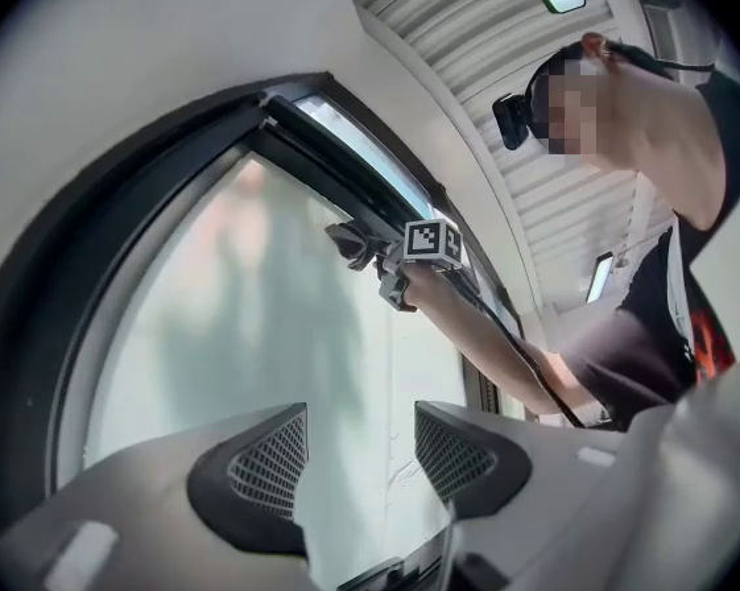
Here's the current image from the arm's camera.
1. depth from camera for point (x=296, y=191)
36.2 cm
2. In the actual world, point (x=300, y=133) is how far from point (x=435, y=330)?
59.3 cm
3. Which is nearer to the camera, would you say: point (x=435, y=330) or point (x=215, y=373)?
point (x=215, y=373)
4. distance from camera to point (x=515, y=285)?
232.1 cm
